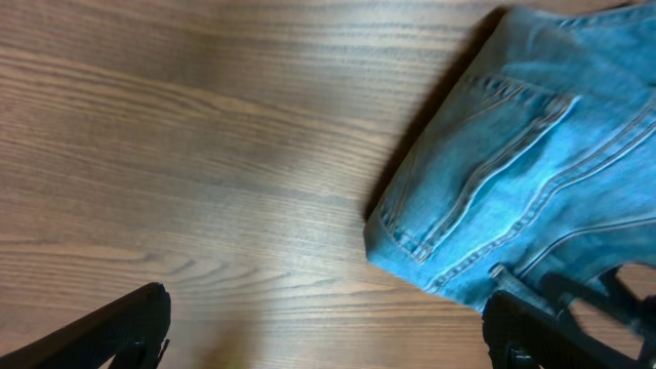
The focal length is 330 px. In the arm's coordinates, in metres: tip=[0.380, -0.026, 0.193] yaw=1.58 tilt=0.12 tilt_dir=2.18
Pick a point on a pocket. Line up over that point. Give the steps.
Pocket: pixel (499, 112)
Where the gripper would land: (304, 134)
Error right in the image ≈ 0.131 m
Error up in the image ≈ 0.030 m
Image right, in the arm's axes = (cos(yaw), sin(yaw)) = (cos(1.58), sin(1.58)) = (-0.009, 1.000)
Image up, in the arm's axes = (-sin(yaw), cos(yaw)) = (-1.000, -0.009)
Move = error right × image right + error up × image up = 0.131 × (-0.009, 1.000) + 0.030 × (-1.000, -0.009) = (-0.031, 0.131) m
Target = tip + move = (0.380, -0.026) + (-0.031, 0.131) = (0.349, 0.105) m
Distance to move = √((-0.031)² + 0.131²) = 0.135 m
Lined up to begin with (within 0.02 m)? 0.135 ≥ 0.02, so no
